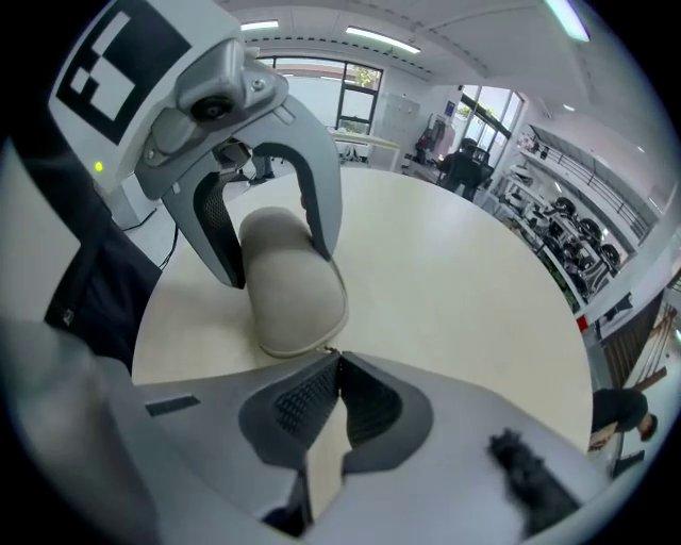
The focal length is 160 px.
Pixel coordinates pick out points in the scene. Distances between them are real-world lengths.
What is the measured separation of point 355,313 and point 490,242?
427mm

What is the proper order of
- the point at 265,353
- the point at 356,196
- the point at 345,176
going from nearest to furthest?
the point at 265,353, the point at 356,196, the point at 345,176

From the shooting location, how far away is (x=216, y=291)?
138 mm

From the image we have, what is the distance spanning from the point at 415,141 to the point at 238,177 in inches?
180.22

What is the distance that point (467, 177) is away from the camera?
1.512 m

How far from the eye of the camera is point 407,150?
12.310ft

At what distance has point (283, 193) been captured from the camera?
0.293m

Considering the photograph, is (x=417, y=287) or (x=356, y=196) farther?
(x=356, y=196)

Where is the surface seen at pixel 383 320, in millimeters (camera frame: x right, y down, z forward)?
(39, 46, 150)

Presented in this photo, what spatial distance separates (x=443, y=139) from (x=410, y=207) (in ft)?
17.785

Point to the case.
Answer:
(292,286)

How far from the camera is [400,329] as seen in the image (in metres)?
0.147

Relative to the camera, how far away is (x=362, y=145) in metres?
3.529

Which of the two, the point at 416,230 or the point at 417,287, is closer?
the point at 417,287

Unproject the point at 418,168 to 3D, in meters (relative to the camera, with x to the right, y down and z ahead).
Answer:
(2.072, -2.920, 3.740)

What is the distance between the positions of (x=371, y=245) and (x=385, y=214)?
111mm

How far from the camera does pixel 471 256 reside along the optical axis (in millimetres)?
262

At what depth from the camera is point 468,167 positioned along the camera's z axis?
4.633 ft
